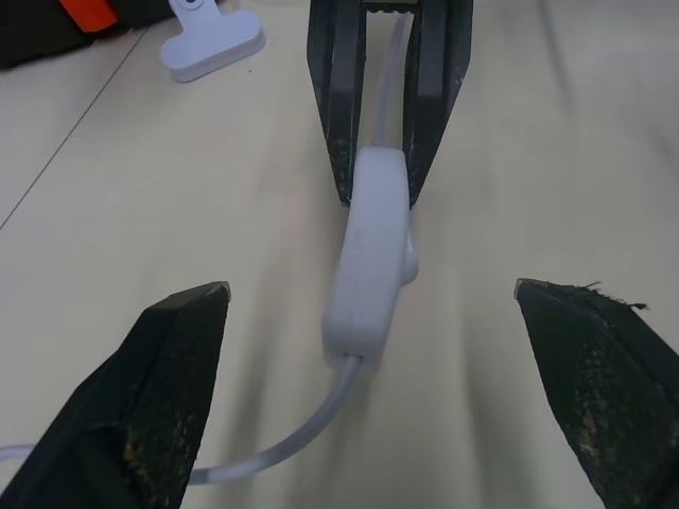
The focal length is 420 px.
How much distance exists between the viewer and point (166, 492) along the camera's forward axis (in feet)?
0.216

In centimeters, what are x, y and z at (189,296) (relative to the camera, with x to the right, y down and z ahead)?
(-3.1, 0.8, 8.6)

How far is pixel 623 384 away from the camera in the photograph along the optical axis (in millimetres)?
64

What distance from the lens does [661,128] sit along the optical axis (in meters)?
0.187

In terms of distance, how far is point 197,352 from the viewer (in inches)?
3.17

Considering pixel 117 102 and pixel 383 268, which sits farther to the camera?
pixel 117 102

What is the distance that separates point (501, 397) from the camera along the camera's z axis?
5.55 inches

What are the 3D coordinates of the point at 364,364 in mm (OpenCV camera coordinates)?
(6, 25, 95)

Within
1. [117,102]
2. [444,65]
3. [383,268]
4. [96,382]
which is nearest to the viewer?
[96,382]

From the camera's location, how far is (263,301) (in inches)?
7.07

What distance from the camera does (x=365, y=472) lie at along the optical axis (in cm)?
13.7

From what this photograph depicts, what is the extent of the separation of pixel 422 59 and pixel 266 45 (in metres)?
0.215

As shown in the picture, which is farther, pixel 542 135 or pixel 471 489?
pixel 542 135

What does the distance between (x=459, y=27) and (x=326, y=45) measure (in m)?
0.036

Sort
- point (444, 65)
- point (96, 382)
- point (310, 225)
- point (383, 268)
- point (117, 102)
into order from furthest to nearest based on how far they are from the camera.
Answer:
point (117, 102) > point (310, 225) > point (444, 65) > point (383, 268) > point (96, 382)

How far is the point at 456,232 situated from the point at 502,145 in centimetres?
5.5

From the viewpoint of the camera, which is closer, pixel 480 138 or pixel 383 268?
pixel 383 268

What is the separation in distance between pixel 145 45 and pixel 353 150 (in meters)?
0.298

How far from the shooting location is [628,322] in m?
0.068

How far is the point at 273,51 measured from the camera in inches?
11.15

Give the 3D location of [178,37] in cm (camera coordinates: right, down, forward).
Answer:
(-11.0, -15.0, 28.4)

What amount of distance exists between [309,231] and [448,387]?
9.1 centimetres

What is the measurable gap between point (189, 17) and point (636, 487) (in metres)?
0.323
